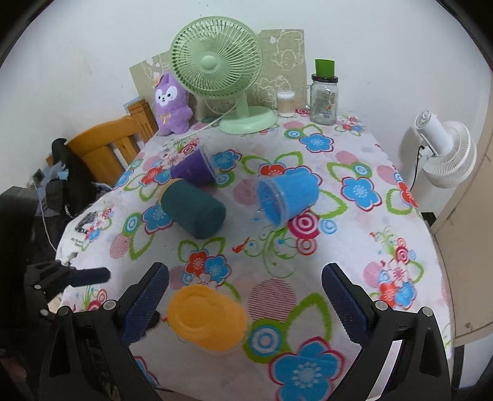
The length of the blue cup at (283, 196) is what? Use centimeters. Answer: 9.2 cm
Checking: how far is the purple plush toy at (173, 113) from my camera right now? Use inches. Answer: 20.1 in
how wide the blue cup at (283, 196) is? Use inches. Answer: 2.4 in
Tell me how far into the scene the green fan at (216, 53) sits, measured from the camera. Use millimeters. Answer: 284 mm
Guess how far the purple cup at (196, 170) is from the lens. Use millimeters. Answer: 325 mm
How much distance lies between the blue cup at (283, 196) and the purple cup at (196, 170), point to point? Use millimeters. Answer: 174 mm
